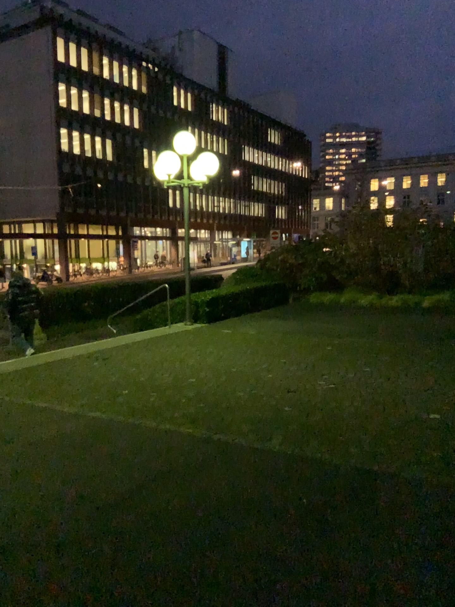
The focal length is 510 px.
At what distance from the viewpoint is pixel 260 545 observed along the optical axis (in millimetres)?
2777

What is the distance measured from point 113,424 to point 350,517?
251cm

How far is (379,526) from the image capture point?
2912 millimetres

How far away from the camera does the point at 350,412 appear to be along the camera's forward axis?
4.86m

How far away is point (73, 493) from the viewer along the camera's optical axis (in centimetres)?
343

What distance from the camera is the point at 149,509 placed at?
10.5ft

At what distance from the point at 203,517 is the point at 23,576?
103 centimetres

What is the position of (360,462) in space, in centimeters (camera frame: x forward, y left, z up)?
(379, -100, -124)

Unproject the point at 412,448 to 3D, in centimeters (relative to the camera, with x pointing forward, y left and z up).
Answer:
(403, -148, -120)

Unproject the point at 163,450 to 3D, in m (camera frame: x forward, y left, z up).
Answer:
(4.12, 0.51, -1.25)

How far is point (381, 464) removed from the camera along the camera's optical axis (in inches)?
147

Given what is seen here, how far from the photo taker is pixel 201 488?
3.45 metres

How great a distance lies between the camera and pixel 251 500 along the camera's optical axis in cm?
327

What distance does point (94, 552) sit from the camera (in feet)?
9.02
